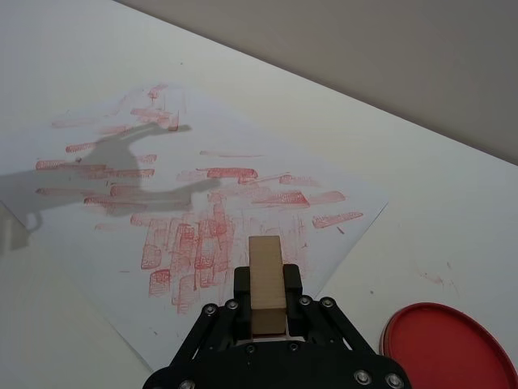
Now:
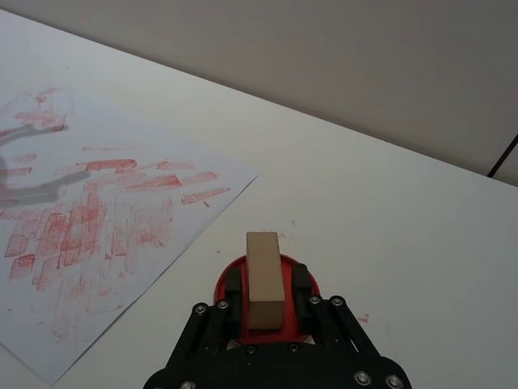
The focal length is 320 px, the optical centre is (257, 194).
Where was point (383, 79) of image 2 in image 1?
out of view
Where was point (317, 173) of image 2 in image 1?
[457, 204]
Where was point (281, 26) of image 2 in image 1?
[420, 32]
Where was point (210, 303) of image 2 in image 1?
hidden
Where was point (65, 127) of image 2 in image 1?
[183, 128]
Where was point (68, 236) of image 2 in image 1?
[200, 252]
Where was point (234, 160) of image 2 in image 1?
[360, 180]
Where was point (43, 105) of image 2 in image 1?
[155, 102]
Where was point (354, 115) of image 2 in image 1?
[494, 138]
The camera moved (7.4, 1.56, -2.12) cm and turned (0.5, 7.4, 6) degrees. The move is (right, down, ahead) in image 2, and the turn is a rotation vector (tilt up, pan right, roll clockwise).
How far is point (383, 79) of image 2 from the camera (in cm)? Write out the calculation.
In image 1: out of view, so can't triangulate
Depth by eye: about 32.1 cm
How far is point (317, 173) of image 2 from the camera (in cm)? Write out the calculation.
In image 1: (457, 204)
Lens distortion: small
With the camera's turn undone = (457, 204) rotated by (-0.5, -7.4, -6) degrees = (404, 189)
Parallax in x = 404 - 317 = 87 px
Pixels from centre = 404 - 257 = 147 px
Depth = (focal length * move right - pixels from centre * move ahead) / parallax = (320 * 7.4 - 147 * (-2.12)) / 87 = (2368 - (-311.64)) / 87 = 2679.64 / 87 = 30.8 cm
